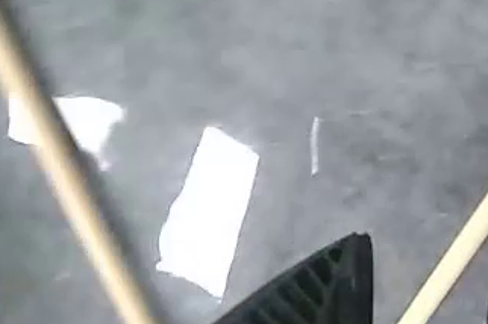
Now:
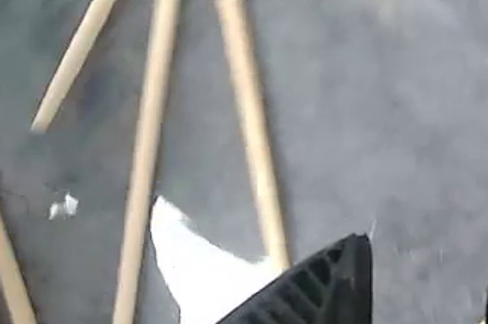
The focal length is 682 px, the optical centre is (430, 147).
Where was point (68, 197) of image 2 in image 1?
out of view
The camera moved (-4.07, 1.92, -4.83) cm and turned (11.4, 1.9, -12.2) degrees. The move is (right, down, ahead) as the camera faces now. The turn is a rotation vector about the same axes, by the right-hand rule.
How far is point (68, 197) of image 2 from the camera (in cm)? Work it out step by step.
Match in image 1: out of view, so can't triangulate
Depth by eye: about 21.6 cm
